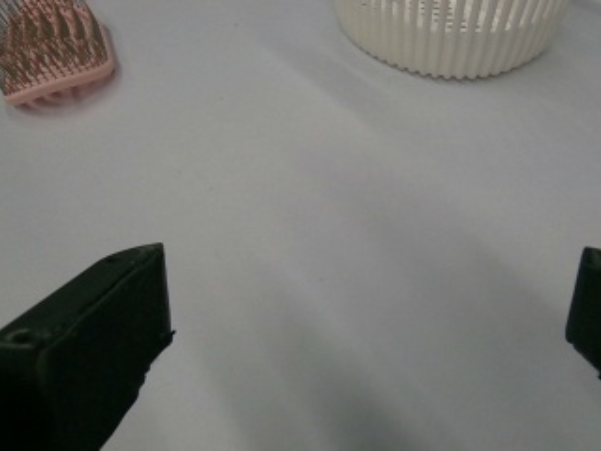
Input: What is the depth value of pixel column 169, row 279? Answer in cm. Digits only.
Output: 18.5
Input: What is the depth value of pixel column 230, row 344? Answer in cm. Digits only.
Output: 16.4
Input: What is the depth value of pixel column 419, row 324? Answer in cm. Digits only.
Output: 15.7
